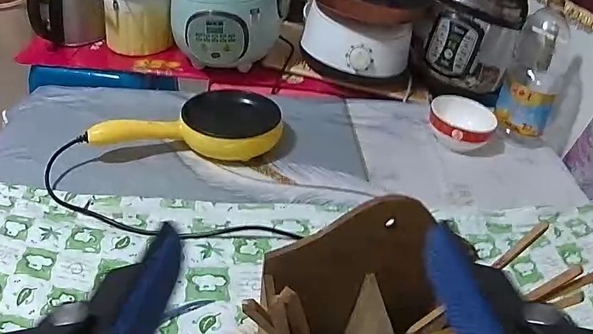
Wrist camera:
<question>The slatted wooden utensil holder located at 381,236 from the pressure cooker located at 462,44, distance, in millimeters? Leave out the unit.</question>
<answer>651</answer>
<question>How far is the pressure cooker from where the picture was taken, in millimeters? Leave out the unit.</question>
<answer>808</answer>
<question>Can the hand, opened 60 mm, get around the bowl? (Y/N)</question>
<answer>N</answer>
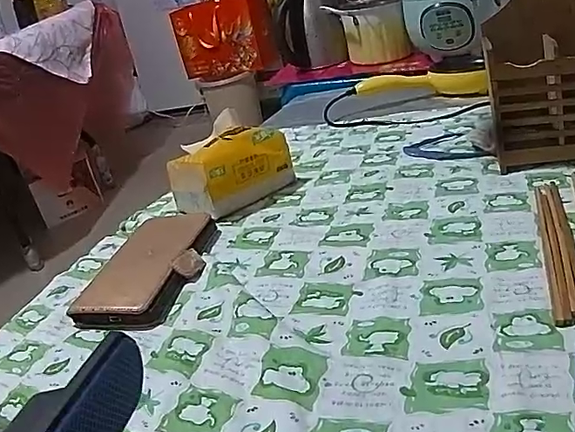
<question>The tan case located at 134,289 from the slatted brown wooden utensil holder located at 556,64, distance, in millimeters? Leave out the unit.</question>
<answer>448</answer>
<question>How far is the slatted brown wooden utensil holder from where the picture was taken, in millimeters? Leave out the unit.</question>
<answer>510</answer>
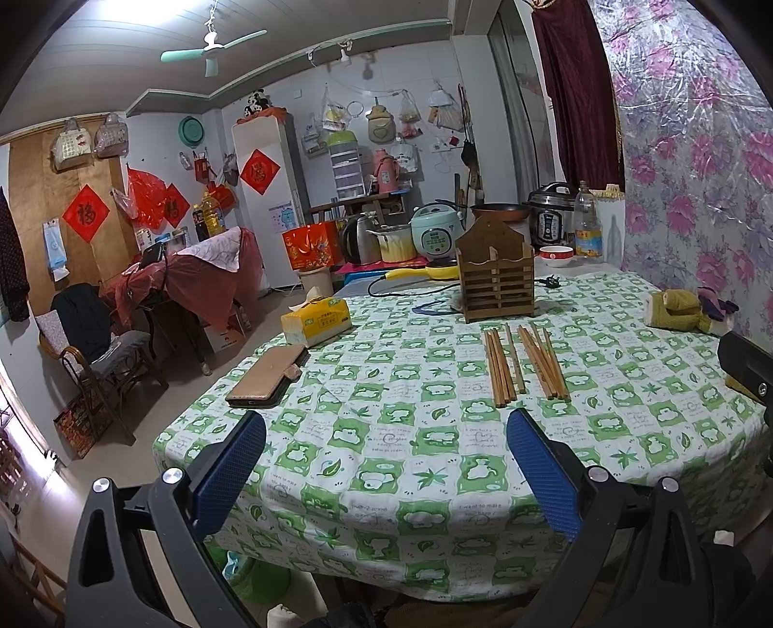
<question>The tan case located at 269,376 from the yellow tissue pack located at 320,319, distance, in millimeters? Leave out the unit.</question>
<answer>169</answer>
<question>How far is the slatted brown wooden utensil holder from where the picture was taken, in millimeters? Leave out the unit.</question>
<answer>512</answer>
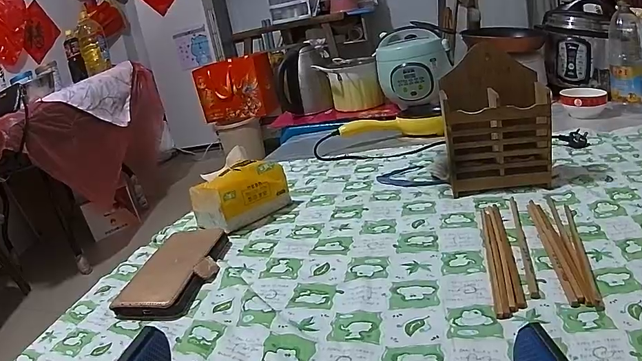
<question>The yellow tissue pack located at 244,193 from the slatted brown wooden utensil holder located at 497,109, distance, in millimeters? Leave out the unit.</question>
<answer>351</answer>
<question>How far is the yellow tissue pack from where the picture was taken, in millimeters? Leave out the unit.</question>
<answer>561</answer>
